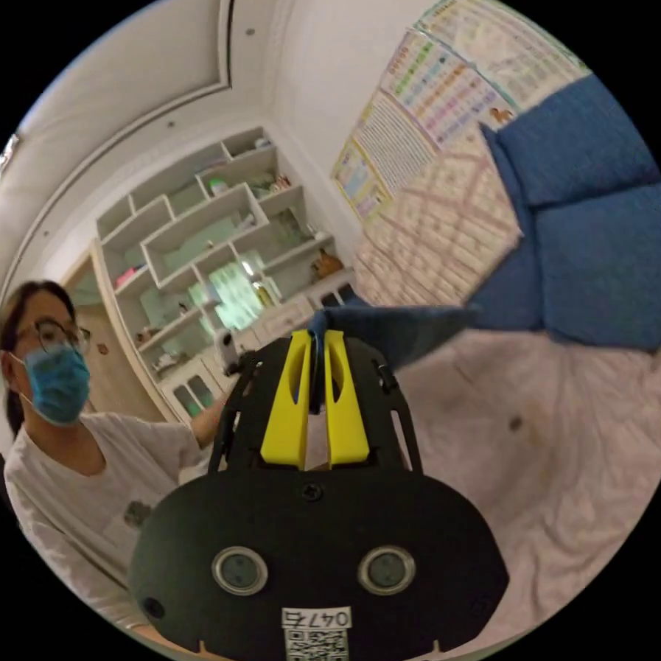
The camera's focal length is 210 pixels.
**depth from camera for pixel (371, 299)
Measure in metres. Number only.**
1.467

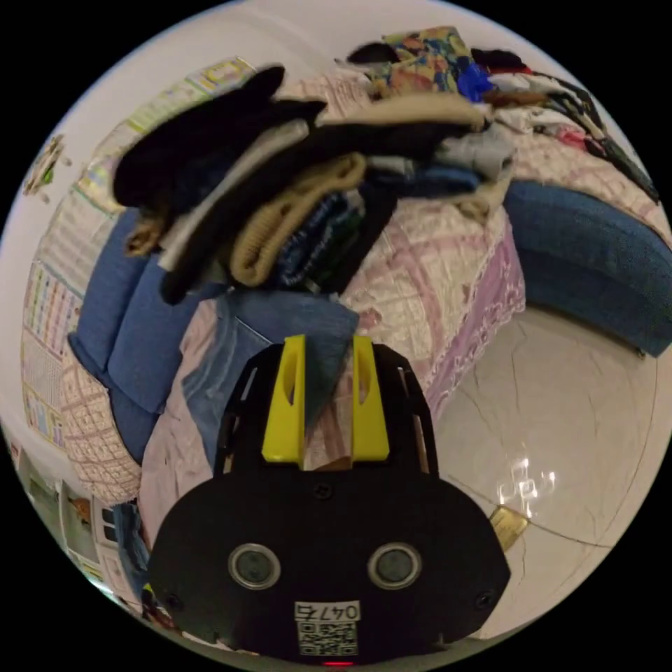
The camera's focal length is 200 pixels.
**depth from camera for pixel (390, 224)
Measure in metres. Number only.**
0.355

